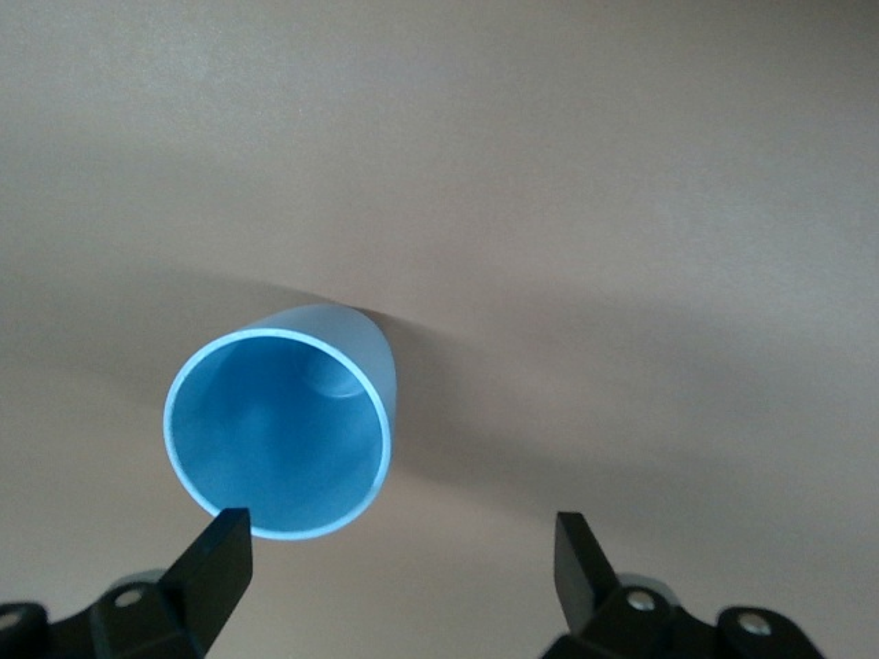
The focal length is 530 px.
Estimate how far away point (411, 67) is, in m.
0.247
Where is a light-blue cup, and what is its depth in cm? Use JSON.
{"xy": [279, 411], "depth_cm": 25.5}
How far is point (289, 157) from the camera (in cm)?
25.7
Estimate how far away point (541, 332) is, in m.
0.276
